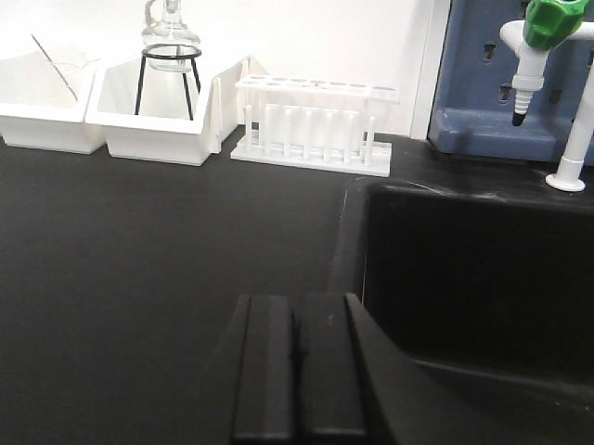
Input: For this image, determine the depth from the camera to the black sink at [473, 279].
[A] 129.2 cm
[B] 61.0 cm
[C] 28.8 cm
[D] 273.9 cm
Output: [B] 61.0 cm
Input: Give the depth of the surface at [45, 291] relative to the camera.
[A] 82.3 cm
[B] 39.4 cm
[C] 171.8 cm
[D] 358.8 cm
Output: [B] 39.4 cm
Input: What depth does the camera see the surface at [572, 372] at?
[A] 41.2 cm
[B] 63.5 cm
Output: [B] 63.5 cm
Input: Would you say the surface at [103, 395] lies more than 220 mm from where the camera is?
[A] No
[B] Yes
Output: [B] Yes
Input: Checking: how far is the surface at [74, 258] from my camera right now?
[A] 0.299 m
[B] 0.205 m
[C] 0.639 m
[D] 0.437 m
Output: [D] 0.437 m
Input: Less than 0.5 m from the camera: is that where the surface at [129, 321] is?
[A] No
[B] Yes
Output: [B] Yes
